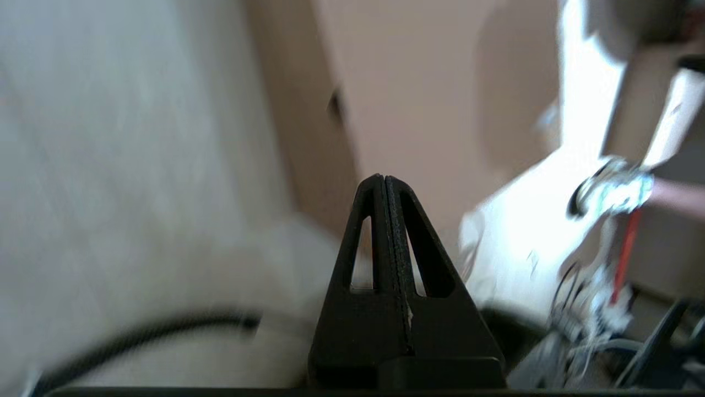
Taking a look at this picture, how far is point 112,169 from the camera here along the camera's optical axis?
1.042 ft

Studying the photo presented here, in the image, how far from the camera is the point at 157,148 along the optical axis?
335mm

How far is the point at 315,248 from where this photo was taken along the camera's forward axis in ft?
1.582

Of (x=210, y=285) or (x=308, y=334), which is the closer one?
(x=210, y=285)

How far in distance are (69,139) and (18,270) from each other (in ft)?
0.390

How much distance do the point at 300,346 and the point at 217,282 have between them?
177mm

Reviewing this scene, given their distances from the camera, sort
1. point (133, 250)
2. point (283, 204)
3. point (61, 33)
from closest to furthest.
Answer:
point (61, 33) → point (133, 250) → point (283, 204)

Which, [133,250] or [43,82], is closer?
[43,82]

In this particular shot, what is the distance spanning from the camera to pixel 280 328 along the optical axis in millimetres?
483

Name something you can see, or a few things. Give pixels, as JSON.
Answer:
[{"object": "box", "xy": [419, 93]}]

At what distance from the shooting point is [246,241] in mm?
417

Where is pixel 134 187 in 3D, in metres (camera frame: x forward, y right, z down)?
(0.332, -0.202, -0.013)

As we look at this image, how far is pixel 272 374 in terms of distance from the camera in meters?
0.498

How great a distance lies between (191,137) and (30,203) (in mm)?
138

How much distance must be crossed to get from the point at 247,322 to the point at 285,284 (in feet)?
0.215

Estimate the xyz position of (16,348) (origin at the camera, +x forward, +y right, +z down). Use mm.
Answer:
(313, -294, 130)

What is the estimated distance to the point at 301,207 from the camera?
0.445 metres

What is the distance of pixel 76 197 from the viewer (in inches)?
12.10
